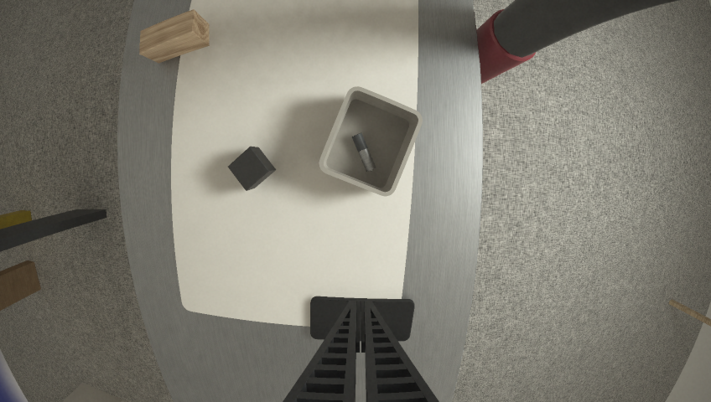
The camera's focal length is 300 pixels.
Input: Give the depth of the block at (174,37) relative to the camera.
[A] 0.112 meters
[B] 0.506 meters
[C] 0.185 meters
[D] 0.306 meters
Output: D
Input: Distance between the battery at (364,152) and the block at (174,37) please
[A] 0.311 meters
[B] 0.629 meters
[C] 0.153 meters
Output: A
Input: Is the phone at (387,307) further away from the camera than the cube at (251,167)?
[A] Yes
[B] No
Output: A
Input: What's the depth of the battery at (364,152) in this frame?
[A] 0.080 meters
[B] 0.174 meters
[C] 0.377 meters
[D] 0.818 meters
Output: C
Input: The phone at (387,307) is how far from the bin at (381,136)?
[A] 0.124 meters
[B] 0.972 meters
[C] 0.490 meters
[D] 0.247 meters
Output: D
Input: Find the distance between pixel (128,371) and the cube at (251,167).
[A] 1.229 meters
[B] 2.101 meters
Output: B
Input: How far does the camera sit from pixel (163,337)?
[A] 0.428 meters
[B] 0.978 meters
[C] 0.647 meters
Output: A
